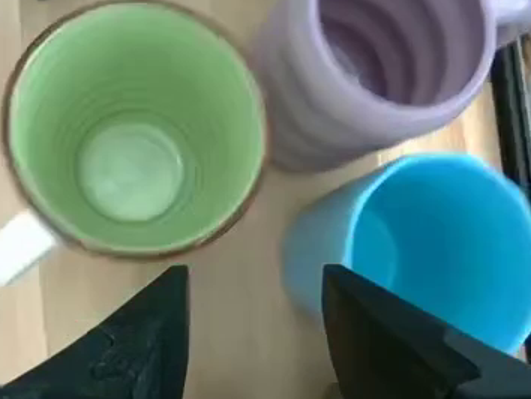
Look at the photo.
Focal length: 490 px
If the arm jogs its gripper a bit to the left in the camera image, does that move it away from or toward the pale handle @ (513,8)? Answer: away from
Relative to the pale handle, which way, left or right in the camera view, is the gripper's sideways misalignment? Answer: left
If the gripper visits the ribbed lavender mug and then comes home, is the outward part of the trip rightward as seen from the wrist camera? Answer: yes
